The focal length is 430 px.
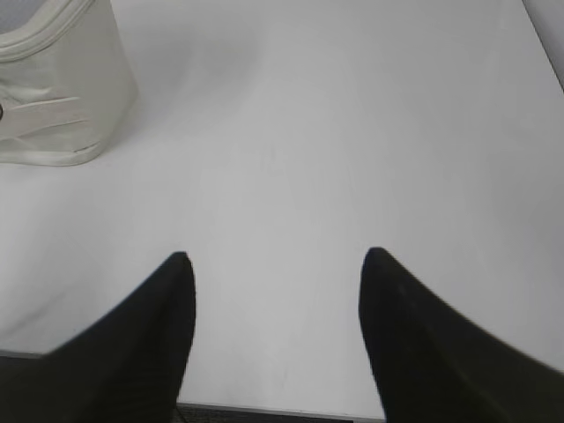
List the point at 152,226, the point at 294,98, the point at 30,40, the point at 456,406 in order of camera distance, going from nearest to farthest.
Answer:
the point at 456,406 → the point at 30,40 → the point at 152,226 → the point at 294,98

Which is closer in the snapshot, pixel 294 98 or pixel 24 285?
pixel 24 285

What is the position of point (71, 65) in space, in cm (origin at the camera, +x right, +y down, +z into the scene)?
(-16.1, -9.8, 33.0)

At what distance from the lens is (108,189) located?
1.253 ft

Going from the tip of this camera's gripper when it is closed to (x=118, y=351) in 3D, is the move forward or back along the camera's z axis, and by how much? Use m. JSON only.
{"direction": "back", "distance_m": 0.047}

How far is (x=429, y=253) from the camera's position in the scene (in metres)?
0.338

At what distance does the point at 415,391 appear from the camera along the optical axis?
81 millimetres

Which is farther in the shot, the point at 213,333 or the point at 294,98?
the point at 294,98

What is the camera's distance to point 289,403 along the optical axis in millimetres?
273

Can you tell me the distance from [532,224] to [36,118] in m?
0.409

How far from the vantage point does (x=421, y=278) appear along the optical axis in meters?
0.326

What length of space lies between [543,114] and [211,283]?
14.32 inches

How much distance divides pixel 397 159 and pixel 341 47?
0.186m

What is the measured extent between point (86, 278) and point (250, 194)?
144 millimetres

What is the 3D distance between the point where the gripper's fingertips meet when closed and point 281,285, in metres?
0.206

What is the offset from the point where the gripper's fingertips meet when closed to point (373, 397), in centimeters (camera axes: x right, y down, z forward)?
(5.7, 10.2, 15.3)

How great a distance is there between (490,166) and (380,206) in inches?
4.48

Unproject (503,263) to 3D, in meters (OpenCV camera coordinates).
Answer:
(0.167, 0.052, 0.332)

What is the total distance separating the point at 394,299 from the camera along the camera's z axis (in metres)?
0.092

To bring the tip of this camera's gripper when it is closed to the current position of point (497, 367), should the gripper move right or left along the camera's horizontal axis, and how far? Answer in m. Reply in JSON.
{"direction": "right", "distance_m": 0.034}

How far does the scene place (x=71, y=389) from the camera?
63 millimetres

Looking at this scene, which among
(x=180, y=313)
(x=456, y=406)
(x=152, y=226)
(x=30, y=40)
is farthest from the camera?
(x=152, y=226)

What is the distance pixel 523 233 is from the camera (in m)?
0.349

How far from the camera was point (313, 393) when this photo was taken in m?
0.276

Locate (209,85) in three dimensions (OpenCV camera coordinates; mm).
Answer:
(-81, -119, 471)

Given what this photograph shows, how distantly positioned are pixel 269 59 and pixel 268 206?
21.3 cm
